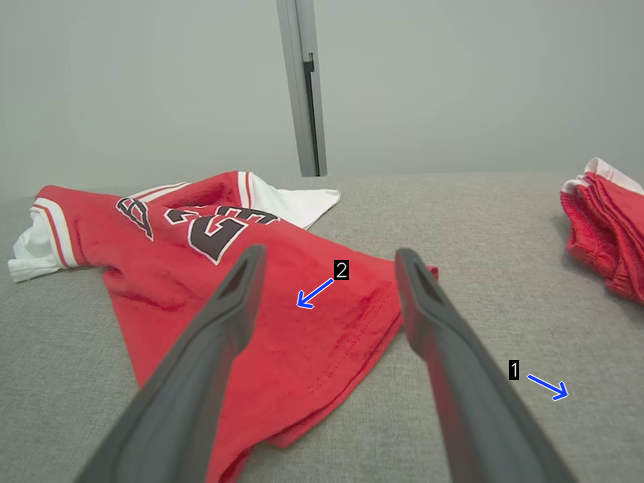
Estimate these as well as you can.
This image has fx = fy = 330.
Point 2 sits 8.5 in from the camera.
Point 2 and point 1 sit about 6.3 in from each other.
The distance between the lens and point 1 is 6.7 in.
